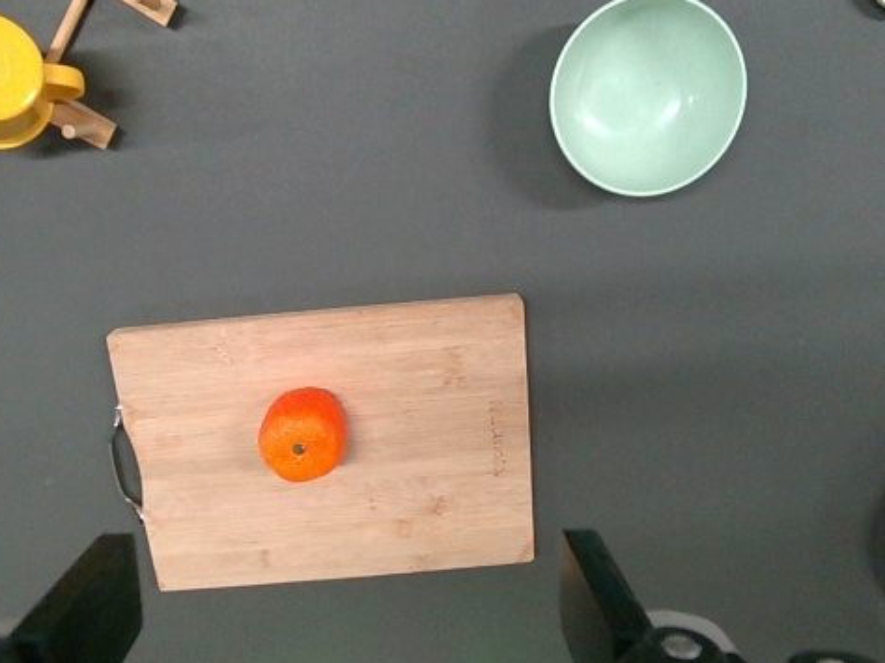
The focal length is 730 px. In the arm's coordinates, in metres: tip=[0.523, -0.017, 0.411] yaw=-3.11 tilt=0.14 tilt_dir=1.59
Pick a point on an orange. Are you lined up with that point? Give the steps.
Orange: pixel (299, 432)
Spot straight below the gripper: (385, 261)
Offset right in the image ≈ -0.065 m
Offset up in the image ≈ -0.115 m
Image right, in the arm's axes = (cos(yaw), sin(yaw)) = (cos(-3.11), sin(-3.11)) = (-1.000, -0.032)
Image up, in the arm's axes = (-sin(yaw), cos(yaw)) = (0.032, -1.000)
Move = offset right · image right + offset up · image up = -0.065 · (-1.000, -0.032) + (-0.115) · (0.032, -1.000) = (0.061, 0.117) m
New position = tip + move = (0.523, -0.017) + (0.061, 0.117) = (0.584, 0.100) m
Distance to move = √(0.061² + 0.117²) = 0.132 m
Lined up (within 0.02 m)? 0.132 ≥ 0.02, so no
